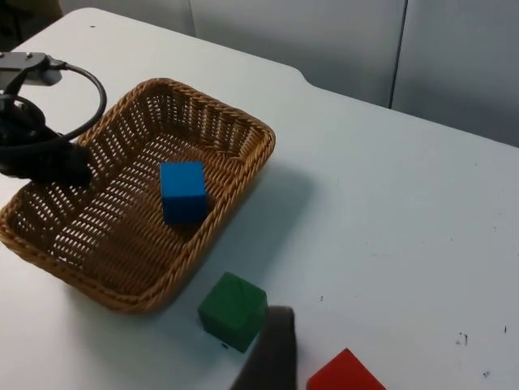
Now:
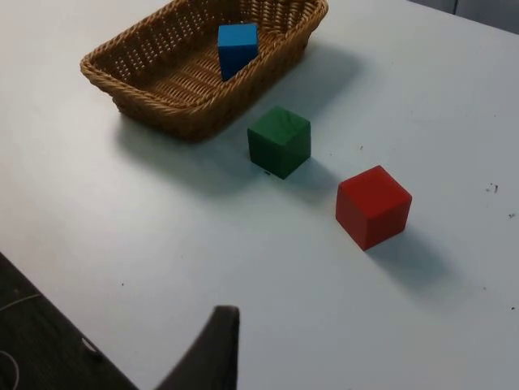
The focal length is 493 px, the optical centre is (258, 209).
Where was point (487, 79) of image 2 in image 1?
[438, 193]
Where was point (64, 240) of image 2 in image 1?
out of view
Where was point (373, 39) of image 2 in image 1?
[317, 150]
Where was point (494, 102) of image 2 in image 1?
[449, 224]
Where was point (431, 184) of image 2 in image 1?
[400, 342]
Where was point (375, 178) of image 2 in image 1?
[344, 368]
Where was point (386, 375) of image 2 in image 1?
out of view
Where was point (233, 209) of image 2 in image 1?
out of view
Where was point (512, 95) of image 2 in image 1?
[466, 212]
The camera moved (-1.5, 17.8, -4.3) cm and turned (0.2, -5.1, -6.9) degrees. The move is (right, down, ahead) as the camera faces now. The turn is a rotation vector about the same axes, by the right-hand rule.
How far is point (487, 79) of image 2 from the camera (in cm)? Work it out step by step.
Same point in image 1: (438, 193)
Lens distortion: small
Without the rotation = (438, 193) rotated by (-0.2, 5.1, 6.9) degrees = (490, 219)
Disparity in y = 219 - 79 = 140 px
Pixels from centre = 219 - 209 = 10 px
Depth = (focal length × move down - pixels from centre × move ahead) / disparity = (493 × 17.8 - 10 × (-4.3)) / 140 = (8775.4 - (-43)) / 140 = 8818.4 / 140 = 63.0 cm
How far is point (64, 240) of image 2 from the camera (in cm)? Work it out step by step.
Same point in image 1: out of view, so can't triangulate
Depth by eye ≈ 50.3 cm
